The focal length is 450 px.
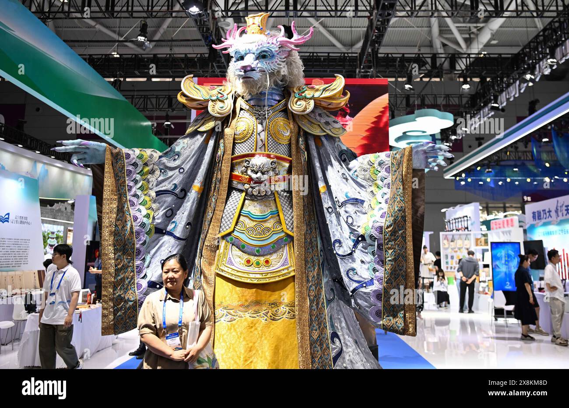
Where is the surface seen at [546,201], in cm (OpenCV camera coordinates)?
(663, -6, 1142)

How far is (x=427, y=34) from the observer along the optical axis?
557 inches

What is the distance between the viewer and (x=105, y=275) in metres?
2.76

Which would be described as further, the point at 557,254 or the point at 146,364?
the point at 557,254

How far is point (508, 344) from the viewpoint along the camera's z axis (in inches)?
288

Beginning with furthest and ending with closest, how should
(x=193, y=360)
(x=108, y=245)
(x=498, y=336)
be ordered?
(x=498, y=336), (x=108, y=245), (x=193, y=360)

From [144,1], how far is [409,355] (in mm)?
11248

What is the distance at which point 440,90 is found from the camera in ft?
60.7

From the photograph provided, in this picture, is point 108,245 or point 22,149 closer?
point 108,245

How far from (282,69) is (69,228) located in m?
13.3

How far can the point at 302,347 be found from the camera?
2.67 metres

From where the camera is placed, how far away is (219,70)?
41.8 feet

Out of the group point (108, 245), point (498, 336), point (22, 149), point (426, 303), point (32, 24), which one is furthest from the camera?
point (426, 303)

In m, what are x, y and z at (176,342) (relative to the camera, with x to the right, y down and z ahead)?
(-0.52, 0.67, 2.18)

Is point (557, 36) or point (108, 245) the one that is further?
point (557, 36)

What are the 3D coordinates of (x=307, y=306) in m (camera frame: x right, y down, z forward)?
(0.14, 0.63, 2.77)

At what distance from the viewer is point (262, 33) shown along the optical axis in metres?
3.16

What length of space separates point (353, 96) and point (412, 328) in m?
4.93

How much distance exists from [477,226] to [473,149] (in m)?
7.78

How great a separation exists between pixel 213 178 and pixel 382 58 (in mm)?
12177

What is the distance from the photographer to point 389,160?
118 inches

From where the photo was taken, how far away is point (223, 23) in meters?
12.0

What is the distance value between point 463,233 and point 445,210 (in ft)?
31.6
